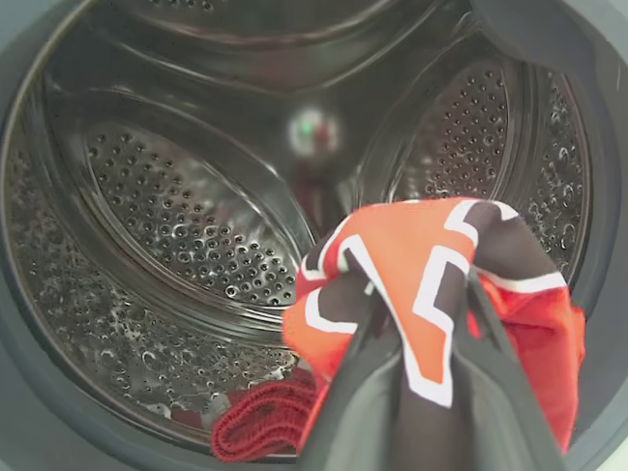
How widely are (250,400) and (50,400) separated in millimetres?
92

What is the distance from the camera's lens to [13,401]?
21.7cm

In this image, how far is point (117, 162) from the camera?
486mm

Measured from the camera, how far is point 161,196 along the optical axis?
0.504m

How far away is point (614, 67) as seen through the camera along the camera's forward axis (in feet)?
0.428

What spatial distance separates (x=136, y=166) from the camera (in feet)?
1.607

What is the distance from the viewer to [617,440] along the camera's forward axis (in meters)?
0.202

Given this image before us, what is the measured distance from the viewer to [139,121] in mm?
474

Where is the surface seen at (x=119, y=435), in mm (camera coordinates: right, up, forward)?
(-92, -97, 261)

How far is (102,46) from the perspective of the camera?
0.422 metres

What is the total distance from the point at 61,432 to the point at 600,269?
251 mm

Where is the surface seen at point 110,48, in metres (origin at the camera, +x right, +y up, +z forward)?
(-0.168, 0.157, 0.424)

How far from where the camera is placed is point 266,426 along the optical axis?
27.8cm

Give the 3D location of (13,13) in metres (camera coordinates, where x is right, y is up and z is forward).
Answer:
(-0.066, 0.050, 0.114)
